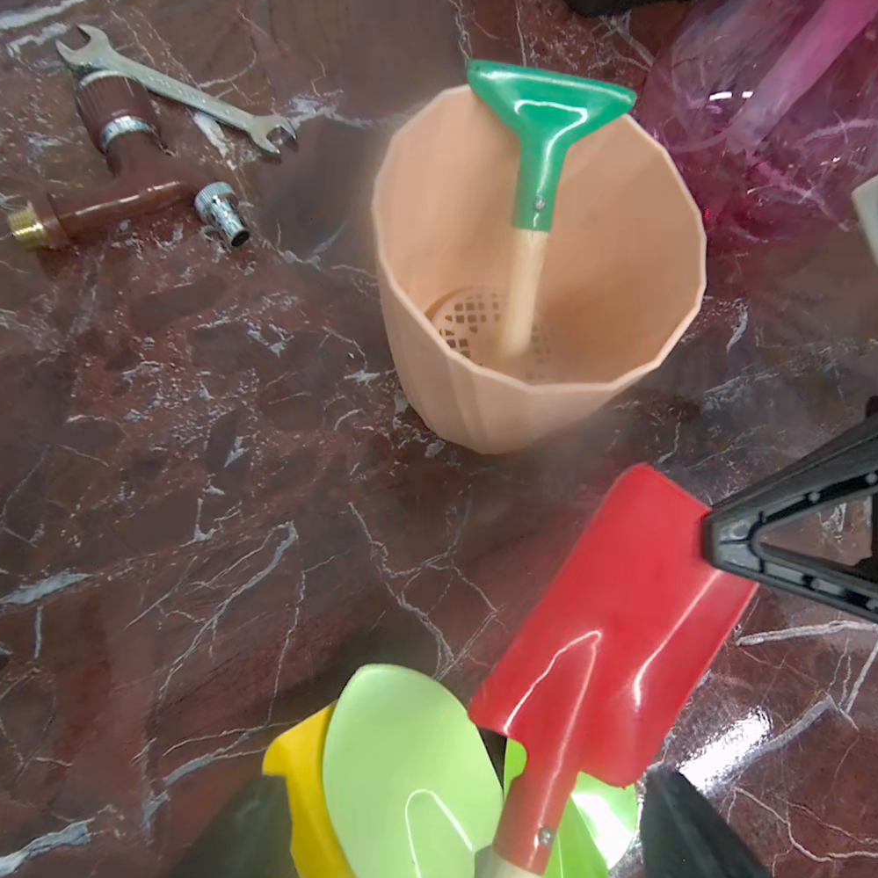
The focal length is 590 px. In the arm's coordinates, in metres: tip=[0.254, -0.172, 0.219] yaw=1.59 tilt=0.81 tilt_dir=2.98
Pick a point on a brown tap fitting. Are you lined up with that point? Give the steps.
Brown tap fitting: at (156, 180)
Going straight down, the gripper lands at: (387, 718)
Offset right in the picture ≈ -0.137 m
Offset up in the picture ≈ 0.260 m
Picture right, in the arm's axes = (cos(yaw), sin(yaw)) = (cos(1.59), sin(1.59)) = (-0.019, 1.000)
Picture up, in the arm's axes = (-sin(yaw), cos(yaw)) = (-1.000, -0.019)
Move = offset right × picture right + offset up × picture up = -0.137 × (-0.019, 1.000) + 0.260 × (-1.000, -0.019) = (-0.257, -0.142) m
New position = tip + move = (0.254, -0.172) + (-0.257, -0.142) = (-0.003, -0.314) m
Length of the move = √((-0.257)² + (-0.142)²) = 0.294 m
Lined up (within 0.02 m)? 0.294 ≥ 0.02, so no
